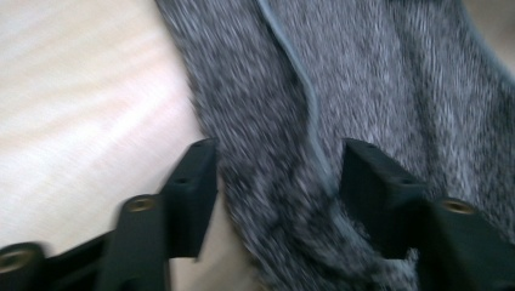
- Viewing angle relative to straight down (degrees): 20°
